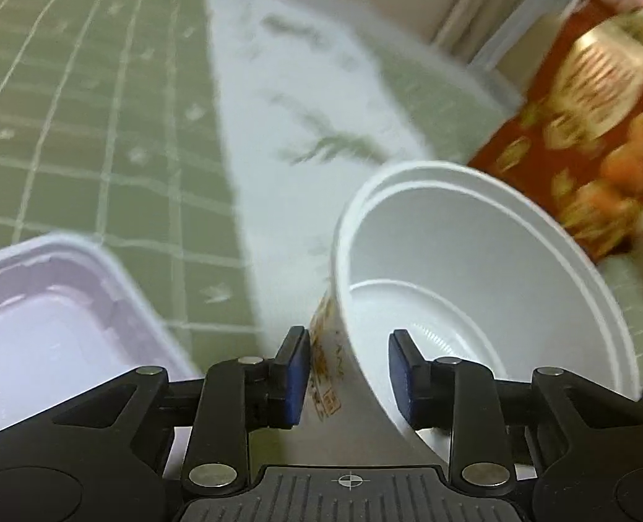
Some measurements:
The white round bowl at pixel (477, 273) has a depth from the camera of 0.20 m.
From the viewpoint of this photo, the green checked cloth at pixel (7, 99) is 0.27 m away.
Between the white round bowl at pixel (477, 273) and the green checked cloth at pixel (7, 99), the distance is 0.33 m.
